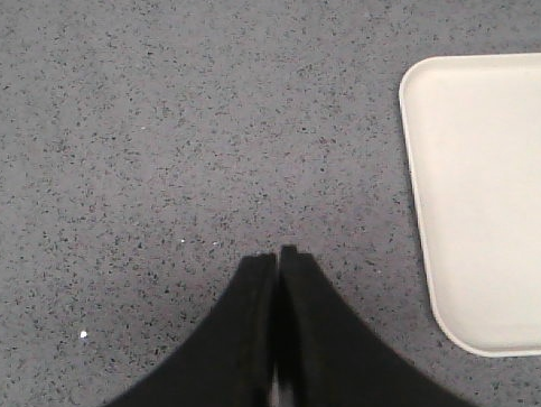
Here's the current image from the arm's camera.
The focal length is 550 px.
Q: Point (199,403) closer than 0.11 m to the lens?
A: yes
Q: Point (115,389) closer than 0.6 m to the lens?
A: yes
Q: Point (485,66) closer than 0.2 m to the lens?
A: no
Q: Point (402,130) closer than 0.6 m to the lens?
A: yes
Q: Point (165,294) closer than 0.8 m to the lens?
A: yes
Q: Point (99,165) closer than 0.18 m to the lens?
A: no
